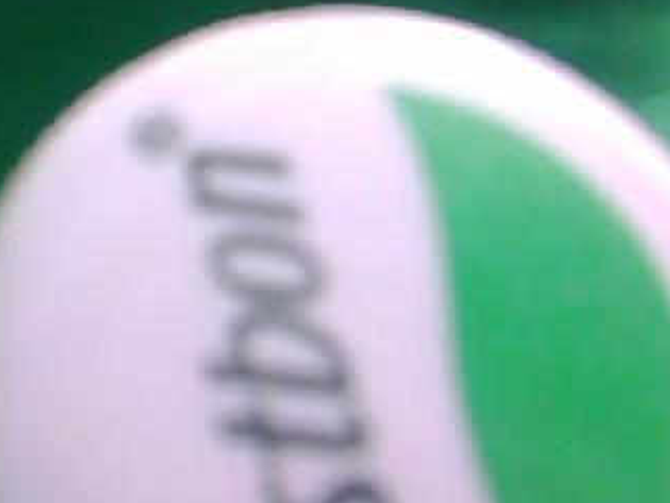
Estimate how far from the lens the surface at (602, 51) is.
approx. 49.4 centimeters
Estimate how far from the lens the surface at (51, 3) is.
approx. 48.6 centimeters
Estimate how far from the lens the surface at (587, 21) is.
approx. 50.0 centimeters
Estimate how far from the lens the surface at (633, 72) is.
approx. 49.0 centimeters
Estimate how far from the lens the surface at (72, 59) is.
approx. 47.4 centimeters
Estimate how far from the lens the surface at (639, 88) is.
approx. 48.6 centimeters
